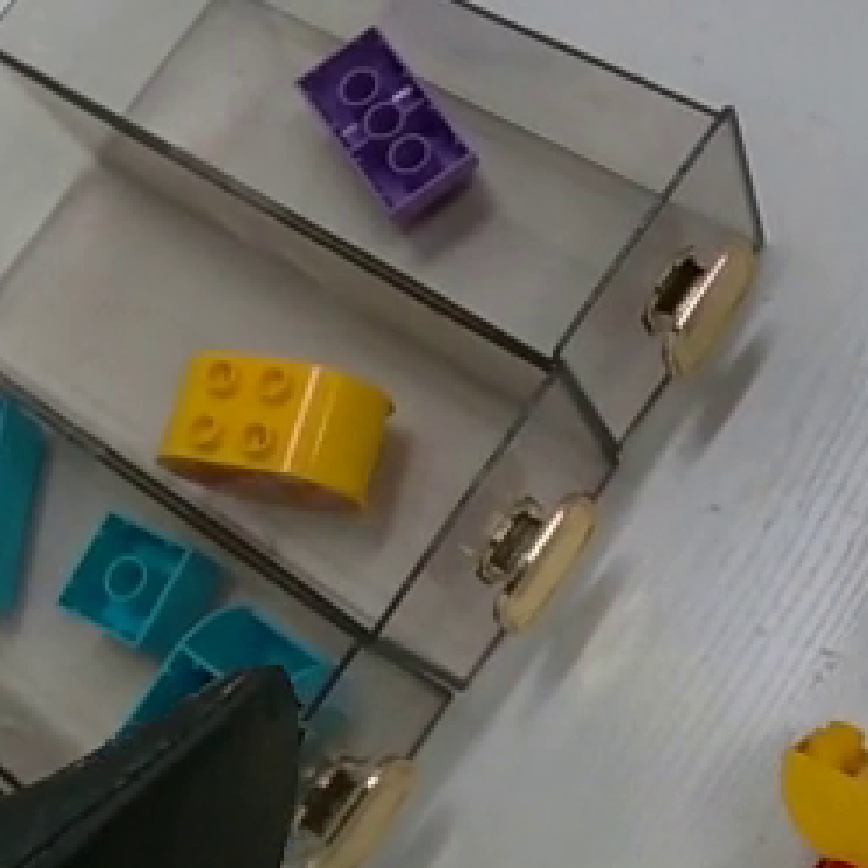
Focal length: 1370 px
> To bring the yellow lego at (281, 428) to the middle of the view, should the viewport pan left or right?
left
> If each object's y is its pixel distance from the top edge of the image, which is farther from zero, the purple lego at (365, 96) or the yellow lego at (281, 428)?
the yellow lego
